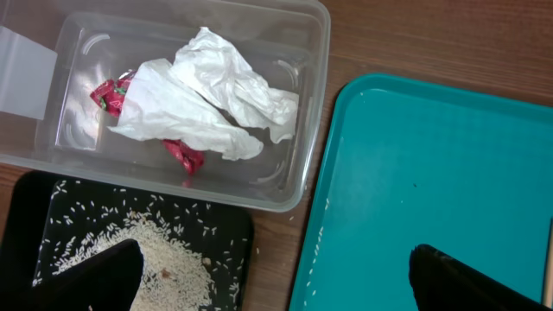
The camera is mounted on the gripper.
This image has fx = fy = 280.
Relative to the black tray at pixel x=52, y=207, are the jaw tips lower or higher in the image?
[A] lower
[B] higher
A
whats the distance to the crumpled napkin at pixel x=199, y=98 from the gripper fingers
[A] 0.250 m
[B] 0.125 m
A
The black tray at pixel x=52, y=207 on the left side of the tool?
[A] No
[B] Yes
B
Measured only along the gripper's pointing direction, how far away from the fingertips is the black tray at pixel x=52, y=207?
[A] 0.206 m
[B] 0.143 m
A
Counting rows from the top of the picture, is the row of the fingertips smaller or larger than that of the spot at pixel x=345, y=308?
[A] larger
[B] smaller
B
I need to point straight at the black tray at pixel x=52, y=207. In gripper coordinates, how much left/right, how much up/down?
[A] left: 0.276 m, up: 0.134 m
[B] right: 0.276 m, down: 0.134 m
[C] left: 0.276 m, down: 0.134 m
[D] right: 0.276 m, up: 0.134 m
C
